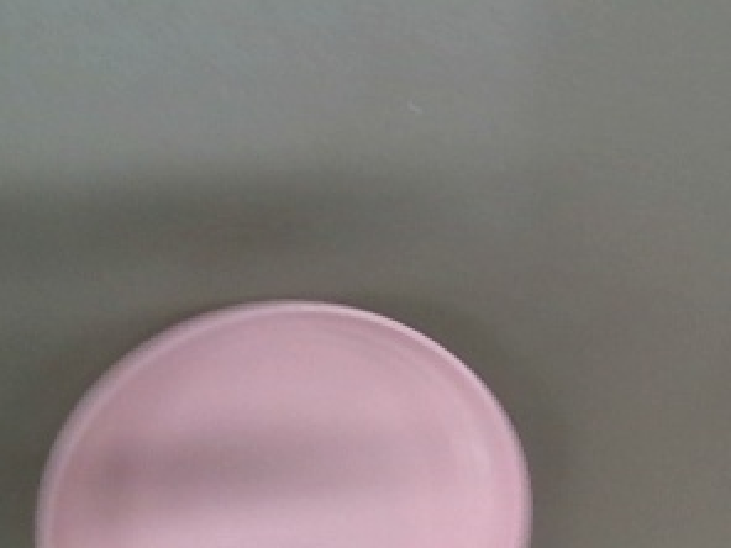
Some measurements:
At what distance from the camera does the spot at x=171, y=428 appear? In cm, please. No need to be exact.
That's 38 cm.
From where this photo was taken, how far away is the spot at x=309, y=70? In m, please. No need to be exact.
Somewhere near 0.37 m.
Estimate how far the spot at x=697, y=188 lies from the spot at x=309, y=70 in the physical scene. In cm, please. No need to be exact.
My estimate is 17 cm.
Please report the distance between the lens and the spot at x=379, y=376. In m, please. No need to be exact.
Somewhere near 0.39 m.
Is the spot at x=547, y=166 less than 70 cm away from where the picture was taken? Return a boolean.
True
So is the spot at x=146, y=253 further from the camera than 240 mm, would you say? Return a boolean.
True
